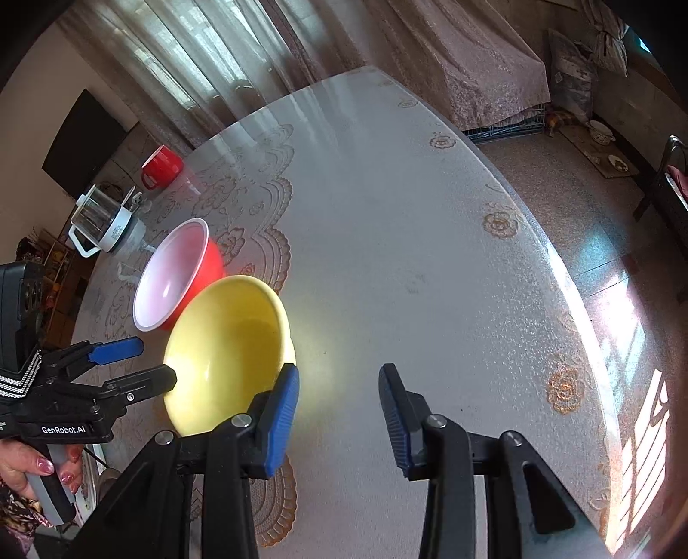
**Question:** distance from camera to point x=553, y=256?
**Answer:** 13.4cm

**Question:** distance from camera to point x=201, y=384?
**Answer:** 16.8cm

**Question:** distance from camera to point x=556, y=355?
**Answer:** 11.2cm

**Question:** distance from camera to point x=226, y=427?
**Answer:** 7.1cm

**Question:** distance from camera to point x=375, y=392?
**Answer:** 14.7cm

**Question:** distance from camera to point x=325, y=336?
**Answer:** 17.5cm

